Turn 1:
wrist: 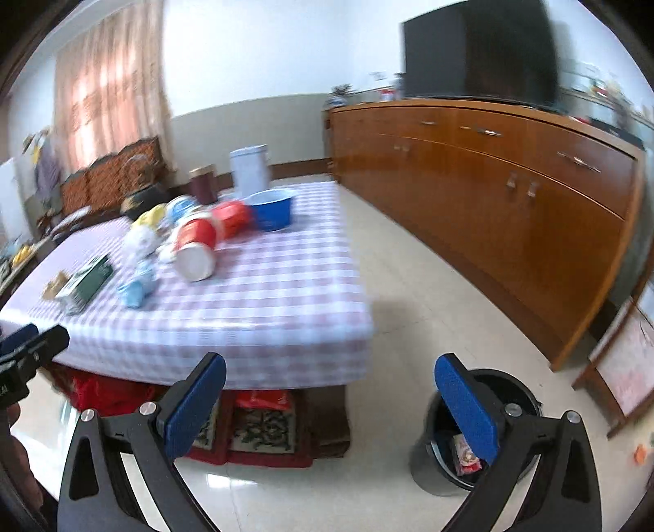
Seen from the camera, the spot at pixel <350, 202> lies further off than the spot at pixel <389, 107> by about 67.5 cm.
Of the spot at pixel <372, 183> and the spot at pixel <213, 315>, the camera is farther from the spot at pixel <372, 183>.
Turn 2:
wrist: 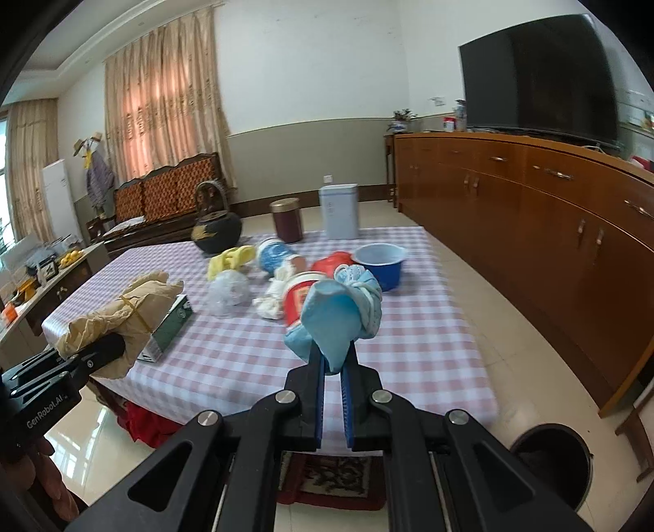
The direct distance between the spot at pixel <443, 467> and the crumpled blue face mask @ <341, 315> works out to 7.0 cm.
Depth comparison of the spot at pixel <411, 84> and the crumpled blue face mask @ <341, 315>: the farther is the spot at pixel <411, 84>.
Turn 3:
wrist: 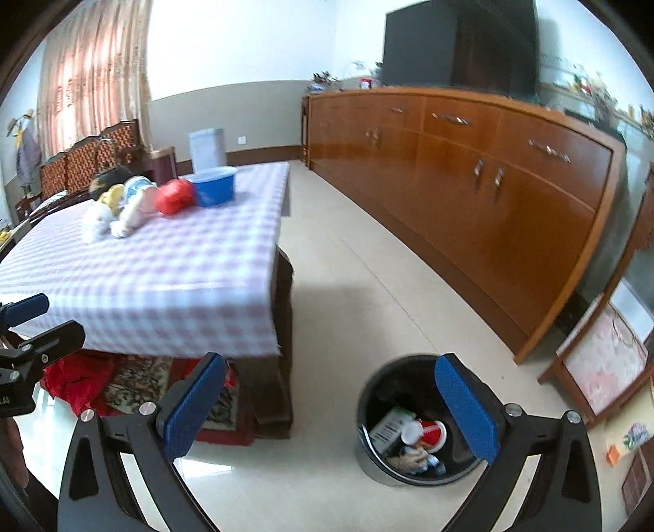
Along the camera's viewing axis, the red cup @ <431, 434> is 41.5 cm out.
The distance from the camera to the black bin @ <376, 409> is 45.8 cm.
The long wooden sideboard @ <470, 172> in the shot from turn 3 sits 70.3 cm from the camera.
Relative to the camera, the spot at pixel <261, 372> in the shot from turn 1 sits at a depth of 23.9 cm.
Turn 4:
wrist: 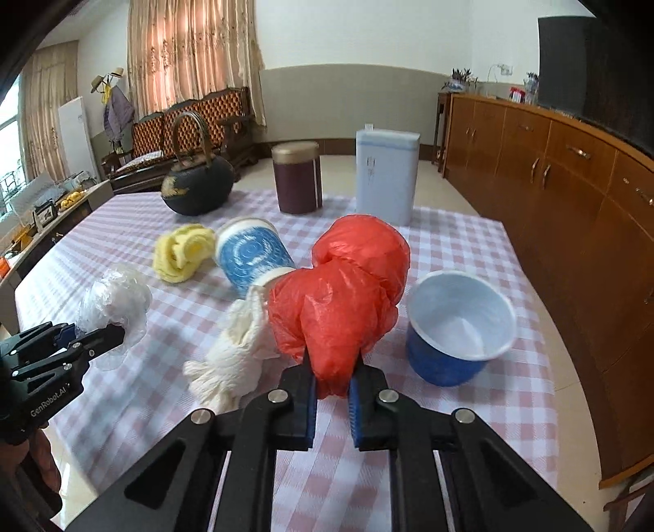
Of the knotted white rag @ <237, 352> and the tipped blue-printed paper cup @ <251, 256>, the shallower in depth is the knotted white rag.
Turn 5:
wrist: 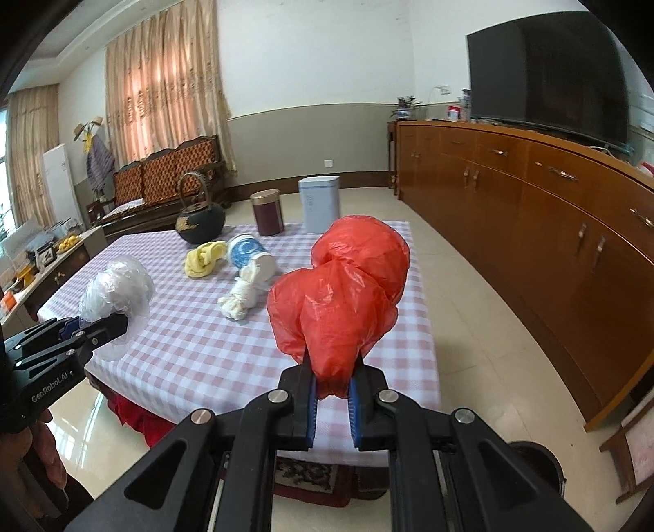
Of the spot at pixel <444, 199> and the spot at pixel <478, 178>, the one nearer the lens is the spot at pixel <478, 178>.
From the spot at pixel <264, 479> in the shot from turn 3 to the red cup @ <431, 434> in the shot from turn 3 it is 37.0 cm.
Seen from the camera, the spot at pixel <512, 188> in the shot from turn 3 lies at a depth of 57.0 cm.
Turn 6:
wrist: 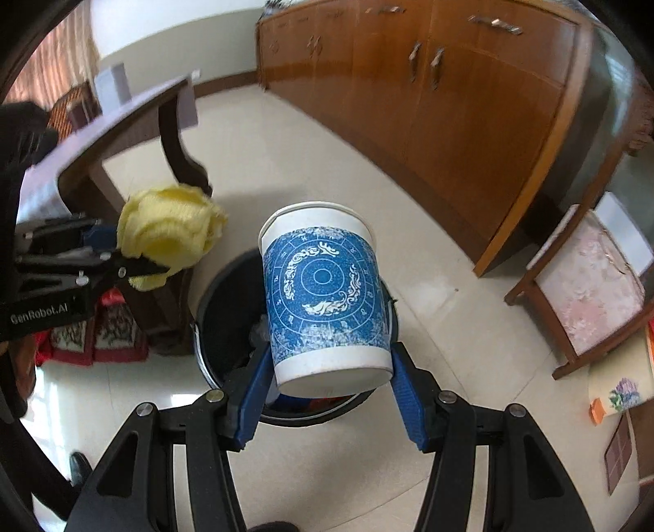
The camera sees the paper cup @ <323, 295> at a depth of 9.8 cm.
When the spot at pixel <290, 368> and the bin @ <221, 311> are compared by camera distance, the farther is the bin @ <221, 311>.
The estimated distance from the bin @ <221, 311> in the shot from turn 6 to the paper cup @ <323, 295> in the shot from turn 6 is 26.8 cm.
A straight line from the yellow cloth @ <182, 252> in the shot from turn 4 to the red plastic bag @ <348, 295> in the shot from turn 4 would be 19.3 cm long.
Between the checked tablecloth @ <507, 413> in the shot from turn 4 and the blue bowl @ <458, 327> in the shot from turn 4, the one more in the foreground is the checked tablecloth.
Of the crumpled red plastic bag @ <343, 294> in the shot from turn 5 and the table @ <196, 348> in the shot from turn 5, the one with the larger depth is the table.
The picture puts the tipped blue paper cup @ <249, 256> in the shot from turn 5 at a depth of 39.5 cm.
